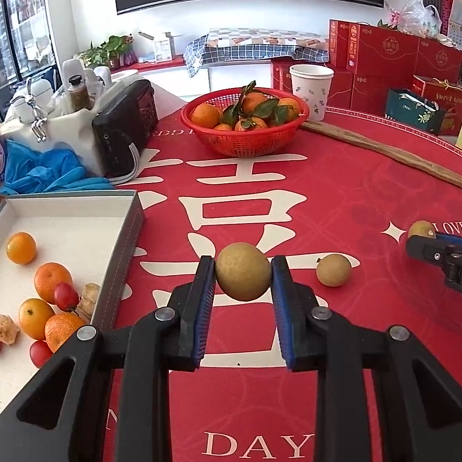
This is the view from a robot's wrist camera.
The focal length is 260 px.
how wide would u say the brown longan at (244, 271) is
2.4 cm.
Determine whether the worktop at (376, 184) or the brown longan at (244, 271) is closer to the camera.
The brown longan.
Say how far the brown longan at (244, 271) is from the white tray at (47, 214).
27.7 cm.
